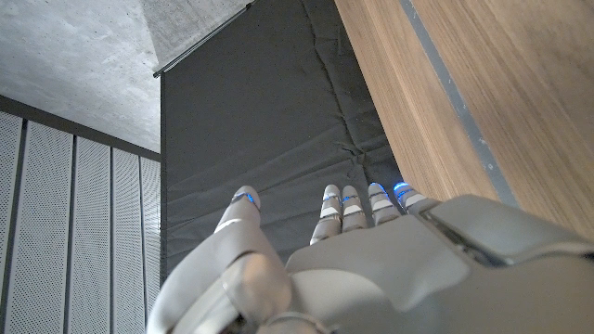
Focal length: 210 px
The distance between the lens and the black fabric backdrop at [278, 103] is 714 mm.
